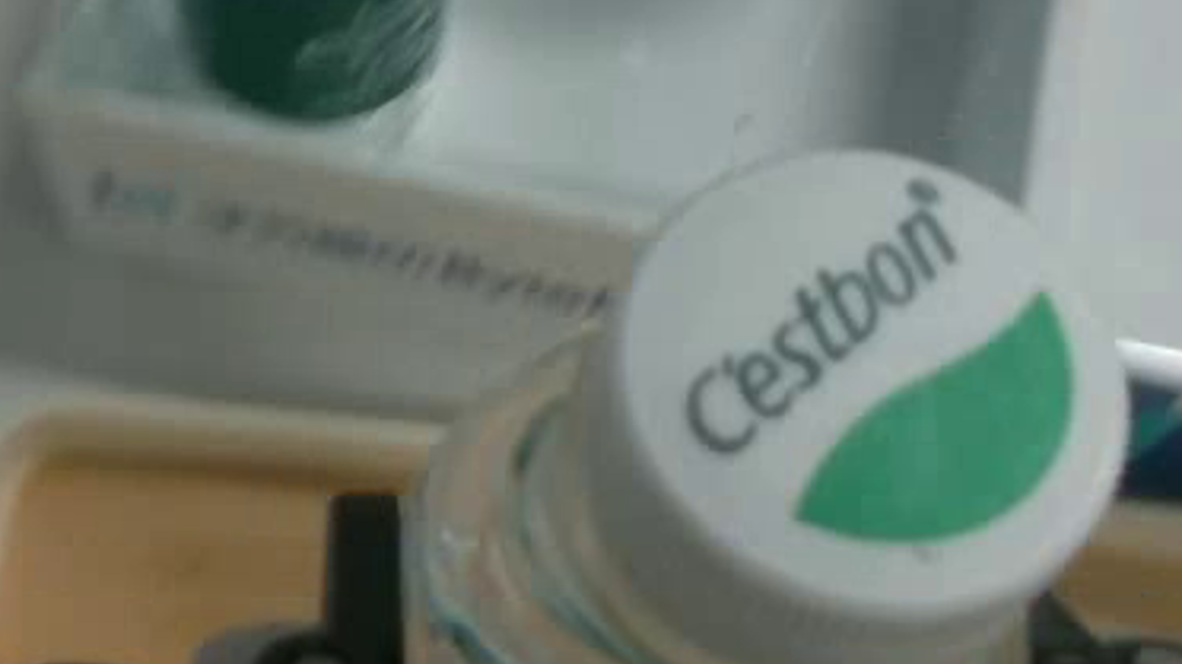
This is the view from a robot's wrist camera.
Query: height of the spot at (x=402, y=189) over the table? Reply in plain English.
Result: Relative to the table, the height of the spot at (x=402, y=189) is 7.2 cm.
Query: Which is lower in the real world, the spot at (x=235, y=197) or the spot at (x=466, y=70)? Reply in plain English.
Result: Of the spot at (x=235, y=197) and the spot at (x=466, y=70), the spot at (x=466, y=70) is lower.
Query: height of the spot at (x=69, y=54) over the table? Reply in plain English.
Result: The spot at (x=69, y=54) is 7.0 cm above the table.
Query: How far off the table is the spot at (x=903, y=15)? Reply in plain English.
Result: The spot at (x=903, y=15) is 0.0 cm above the table.
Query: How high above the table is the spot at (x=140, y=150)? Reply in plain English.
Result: Measured up from the table, the spot at (x=140, y=150) is at 6.3 cm.
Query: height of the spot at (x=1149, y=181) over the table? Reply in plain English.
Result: Relative to the table, the height of the spot at (x=1149, y=181) is 7.5 cm.
